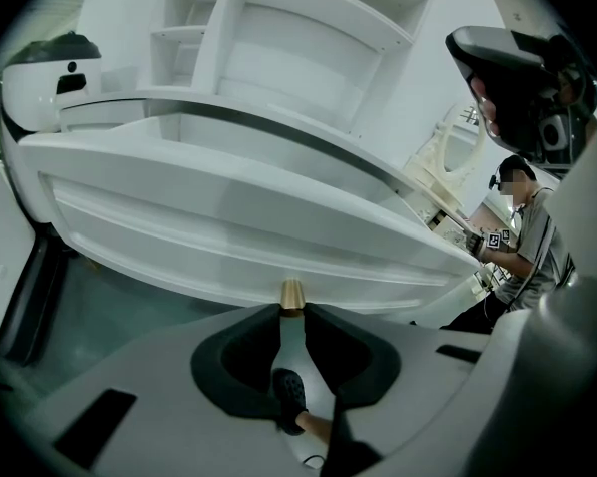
(1) Estimate the camera's range to point x=395, y=134. Roughly is fine. Spell it out.
Solution: seventy-five centimetres
(2) does point x=228, y=143 sit closer to the lens than point x=425, y=199 does
Solution: yes
(3) Work out how much farther point x=385, y=110 lies from the camera than point x=233, y=103 does. Roughly is fine. Spell it out.
Solution: thirty-three centimetres
(4) Which one is closer to the lens, point x=398, y=194 or point x=379, y=155, in this image?
Solution: point x=398, y=194
